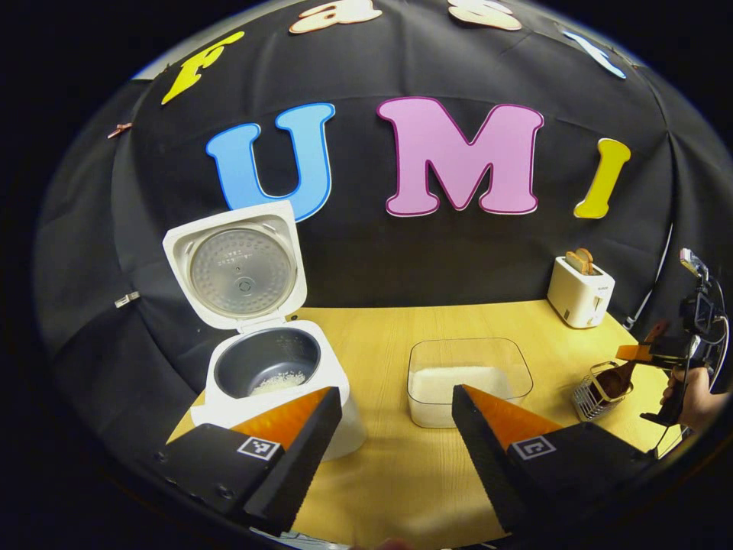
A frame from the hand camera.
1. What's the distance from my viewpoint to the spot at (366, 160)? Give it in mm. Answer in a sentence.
Relative to the camera, the spot at (366, 160) sits at a depth of 463 mm.
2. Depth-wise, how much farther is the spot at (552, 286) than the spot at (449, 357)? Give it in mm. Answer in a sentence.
The spot at (552, 286) is farther from the camera than the spot at (449, 357) by 152 mm.
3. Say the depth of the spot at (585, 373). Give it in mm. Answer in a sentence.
From where the picture was taken, the spot at (585, 373) is about 337 mm away.
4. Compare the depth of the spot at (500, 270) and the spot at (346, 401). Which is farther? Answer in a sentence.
Between the spot at (500, 270) and the spot at (346, 401), the one lying at greater depth is the spot at (500, 270).
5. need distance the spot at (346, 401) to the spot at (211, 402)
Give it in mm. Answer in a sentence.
As the crow flies, the spot at (346, 401) to the spot at (211, 402) is 223 mm.
